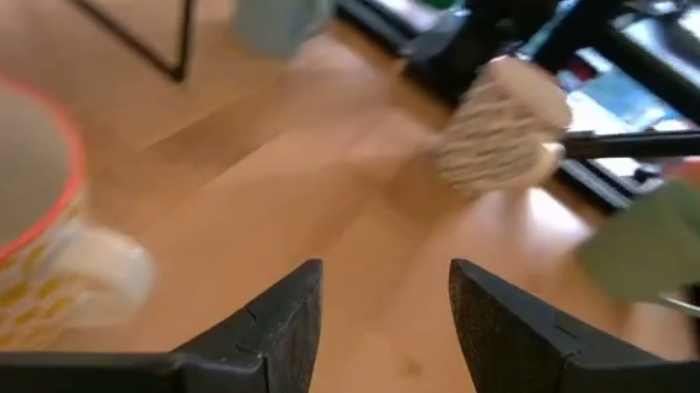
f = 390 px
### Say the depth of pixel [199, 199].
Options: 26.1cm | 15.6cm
26.1cm

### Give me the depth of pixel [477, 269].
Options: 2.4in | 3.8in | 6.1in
3.8in

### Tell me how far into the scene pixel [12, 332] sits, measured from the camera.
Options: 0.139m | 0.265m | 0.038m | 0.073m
0.139m

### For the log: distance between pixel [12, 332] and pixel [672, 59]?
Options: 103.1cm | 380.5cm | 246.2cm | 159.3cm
103.1cm

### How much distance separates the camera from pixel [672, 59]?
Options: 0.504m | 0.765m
0.765m

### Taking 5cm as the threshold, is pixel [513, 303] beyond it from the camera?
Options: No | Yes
Yes

